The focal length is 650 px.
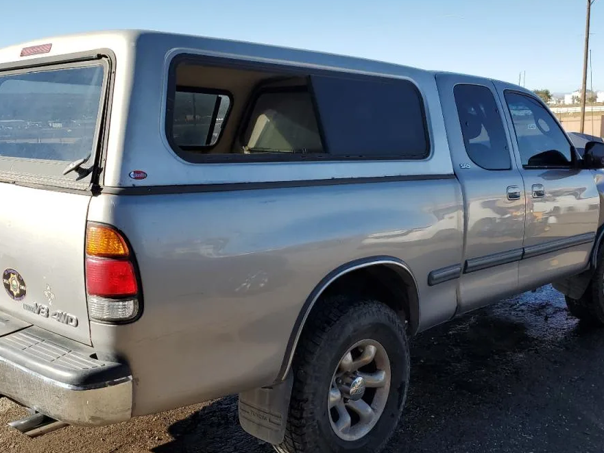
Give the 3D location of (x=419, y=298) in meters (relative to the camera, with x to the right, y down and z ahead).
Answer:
(0.67, 0.41, 3.69)

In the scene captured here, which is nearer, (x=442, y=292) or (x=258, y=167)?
(x=258, y=167)

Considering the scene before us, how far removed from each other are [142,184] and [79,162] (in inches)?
11.5

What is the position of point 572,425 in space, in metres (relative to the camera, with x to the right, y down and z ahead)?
(1.62, 1.20, 3.84)

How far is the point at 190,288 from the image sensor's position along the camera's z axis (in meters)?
2.47

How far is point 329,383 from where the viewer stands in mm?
3077

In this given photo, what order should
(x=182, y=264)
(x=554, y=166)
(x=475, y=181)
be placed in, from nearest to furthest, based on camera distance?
(x=182, y=264)
(x=475, y=181)
(x=554, y=166)

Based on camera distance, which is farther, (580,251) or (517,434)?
(580,251)

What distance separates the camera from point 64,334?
2534mm

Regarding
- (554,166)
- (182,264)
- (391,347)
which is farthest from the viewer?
(554,166)

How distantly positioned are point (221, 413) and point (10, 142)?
2033mm

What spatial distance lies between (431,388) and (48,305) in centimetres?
277

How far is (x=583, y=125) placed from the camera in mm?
38171

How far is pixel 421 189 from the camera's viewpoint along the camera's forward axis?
144 inches

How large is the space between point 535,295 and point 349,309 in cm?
447

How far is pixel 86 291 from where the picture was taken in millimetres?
2378

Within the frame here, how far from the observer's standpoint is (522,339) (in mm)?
5469

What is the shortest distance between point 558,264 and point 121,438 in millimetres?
3428

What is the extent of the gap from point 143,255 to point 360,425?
164cm

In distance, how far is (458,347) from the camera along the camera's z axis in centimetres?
526

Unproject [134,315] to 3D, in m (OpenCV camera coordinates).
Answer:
(-0.62, 0.33, 2.35)

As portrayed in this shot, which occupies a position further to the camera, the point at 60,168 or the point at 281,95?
the point at 281,95

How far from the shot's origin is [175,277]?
2429 millimetres
